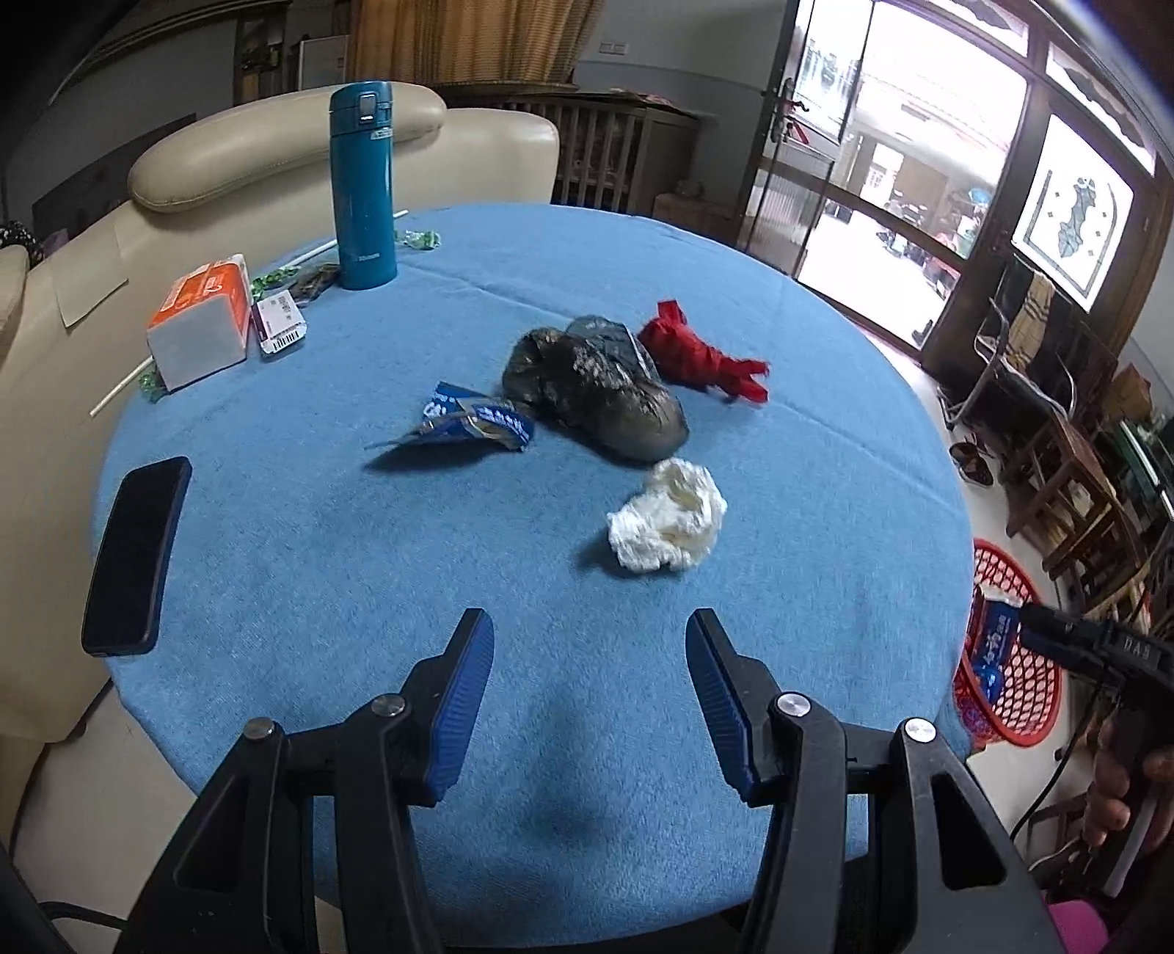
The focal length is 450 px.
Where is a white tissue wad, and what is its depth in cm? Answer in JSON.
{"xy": [668, 525], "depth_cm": 20.7}
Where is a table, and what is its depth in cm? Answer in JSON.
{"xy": [808, 353], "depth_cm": 42.0}
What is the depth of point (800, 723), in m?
0.07
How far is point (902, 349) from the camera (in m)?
2.08
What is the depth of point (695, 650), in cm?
10.8
